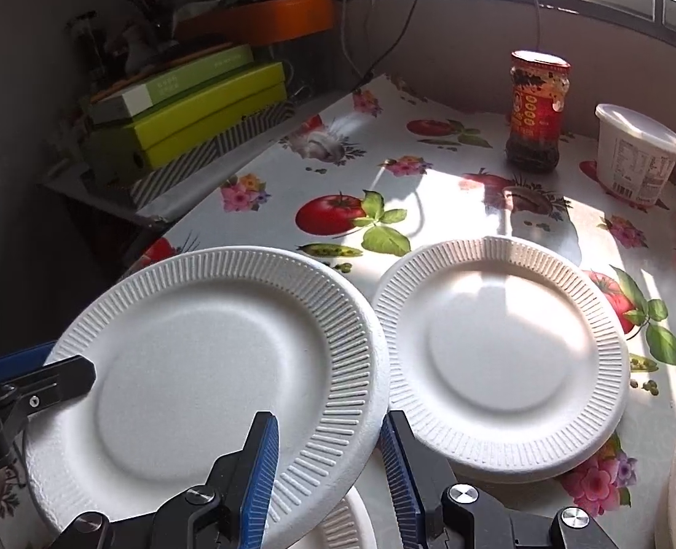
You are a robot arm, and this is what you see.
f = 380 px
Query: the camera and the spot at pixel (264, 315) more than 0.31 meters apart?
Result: Nope.
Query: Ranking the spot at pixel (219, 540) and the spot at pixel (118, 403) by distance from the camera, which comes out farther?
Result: The spot at pixel (118, 403).
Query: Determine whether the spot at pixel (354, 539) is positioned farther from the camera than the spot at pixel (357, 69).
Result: Nope.
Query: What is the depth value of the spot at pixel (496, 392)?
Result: 0.196 meters.
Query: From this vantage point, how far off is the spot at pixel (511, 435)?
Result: 0.174 meters.
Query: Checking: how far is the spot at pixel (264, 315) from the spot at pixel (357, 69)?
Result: 0.639 meters.
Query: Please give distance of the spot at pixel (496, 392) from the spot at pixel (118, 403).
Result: 0.199 meters.
